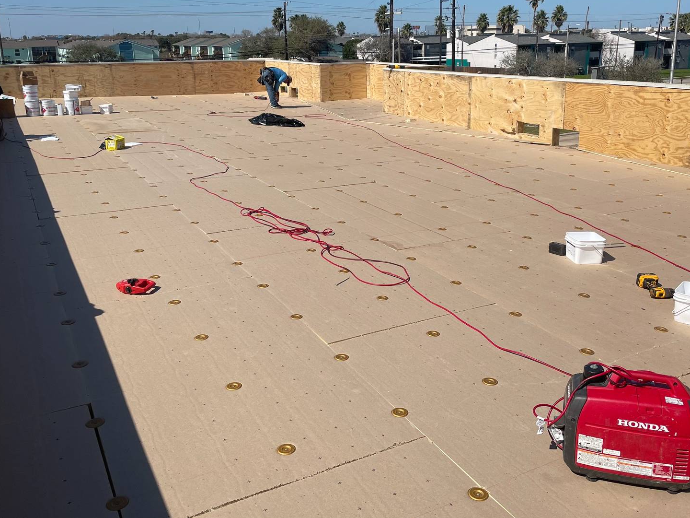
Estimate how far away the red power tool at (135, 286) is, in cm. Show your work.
Edges: (115, 286), (155, 286)
Real span parallel to the image plane: about 29.1 cm
Span in pixels = 155 - 115 = 40 px
Focal length: about 630 px
Distance = focal length * real span / span in pixels = 630 * 29.1 / 40 = 458.3 cm
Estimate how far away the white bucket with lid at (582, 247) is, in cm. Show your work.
Edges: (565, 245), (605, 245)
Real span parallel to the image plane: about 33.2 cm
Span in pixels = 605 - 565 = 40 px
Distance = focal length * real span / span in pixels = 630 * 33.2 / 40 = 522.9 cm
